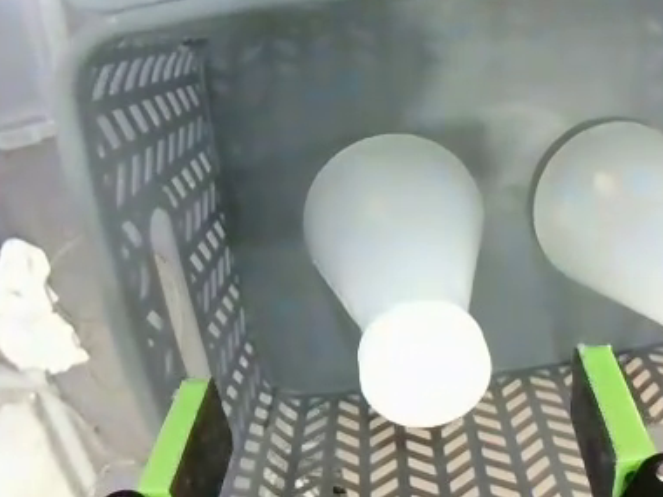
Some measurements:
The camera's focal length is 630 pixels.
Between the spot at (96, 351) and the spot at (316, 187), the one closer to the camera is the spot at (316, 187).
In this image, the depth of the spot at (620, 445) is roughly 10.0 centimetres.
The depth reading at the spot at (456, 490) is 26.6 centimetres.
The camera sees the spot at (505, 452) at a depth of 28.3 centimetres.
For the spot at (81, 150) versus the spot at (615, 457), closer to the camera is the spot at (615, 457).
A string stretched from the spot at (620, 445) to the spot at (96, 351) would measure 143.1 centimetres.
